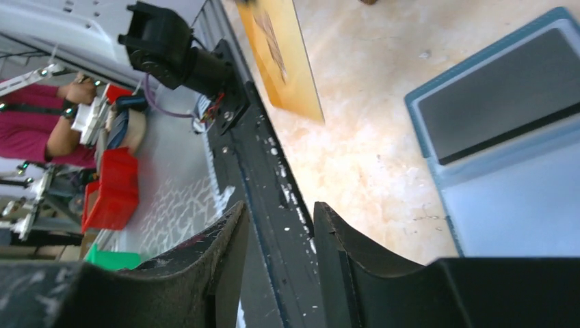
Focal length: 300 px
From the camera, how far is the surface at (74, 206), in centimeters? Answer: Roughly 349.7 centimeters
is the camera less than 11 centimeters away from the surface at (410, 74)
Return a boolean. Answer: False
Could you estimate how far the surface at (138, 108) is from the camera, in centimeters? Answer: Roughly 75.2 centimeters
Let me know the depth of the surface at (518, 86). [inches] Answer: Roughly 6.9 inches
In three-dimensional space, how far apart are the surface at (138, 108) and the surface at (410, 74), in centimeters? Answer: Roughly 70.9 centimeters
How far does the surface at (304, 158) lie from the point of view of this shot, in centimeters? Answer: Roughly 30.9 centimeters
